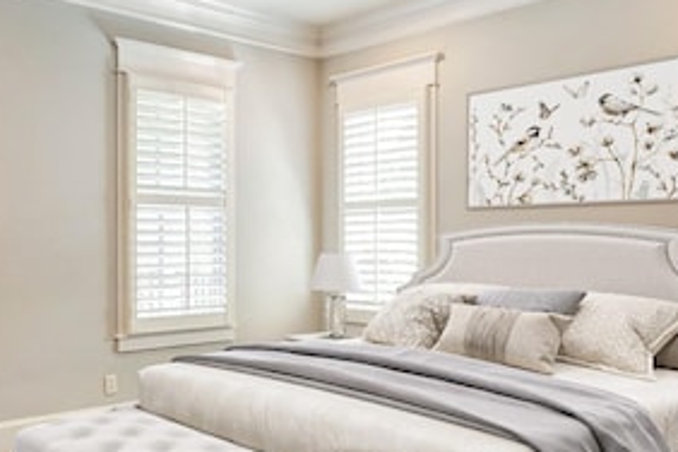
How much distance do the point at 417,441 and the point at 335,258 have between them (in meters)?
2.80

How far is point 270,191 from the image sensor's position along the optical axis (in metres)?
5.50

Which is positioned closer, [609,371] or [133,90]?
[609,371]

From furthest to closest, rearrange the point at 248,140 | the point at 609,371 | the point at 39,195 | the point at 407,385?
the point at 248,140 > the point at 39,195 > the point at 609,371 > the point at 407,385

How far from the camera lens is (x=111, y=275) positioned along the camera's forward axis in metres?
4.53

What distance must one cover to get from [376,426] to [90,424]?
46.6 inches

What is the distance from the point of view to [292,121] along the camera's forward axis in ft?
18.7

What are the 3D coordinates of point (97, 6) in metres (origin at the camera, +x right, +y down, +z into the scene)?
(-1.50, -1.36, 4.46)

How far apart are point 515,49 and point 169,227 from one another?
245cm

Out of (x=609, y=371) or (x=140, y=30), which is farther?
(x=140, y=30)

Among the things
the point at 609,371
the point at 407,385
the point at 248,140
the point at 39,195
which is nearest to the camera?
the point at 407,385

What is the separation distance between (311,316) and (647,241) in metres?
2.64

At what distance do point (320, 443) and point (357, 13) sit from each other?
375 centimetres

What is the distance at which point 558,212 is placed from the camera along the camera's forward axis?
4.49 m

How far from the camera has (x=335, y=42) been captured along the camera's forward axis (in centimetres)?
577

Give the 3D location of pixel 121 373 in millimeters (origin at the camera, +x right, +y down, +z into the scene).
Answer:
(-1401, 946, 4558)

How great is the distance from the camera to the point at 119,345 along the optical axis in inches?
179

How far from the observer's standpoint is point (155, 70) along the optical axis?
4.73m

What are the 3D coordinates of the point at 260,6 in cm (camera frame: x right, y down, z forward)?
(-57, -154, 520)

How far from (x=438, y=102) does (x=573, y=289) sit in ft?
5.34

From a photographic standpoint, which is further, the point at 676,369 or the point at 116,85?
the point at 116,85

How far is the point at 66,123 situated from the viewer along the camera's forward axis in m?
4.30

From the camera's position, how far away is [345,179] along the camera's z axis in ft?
18.7
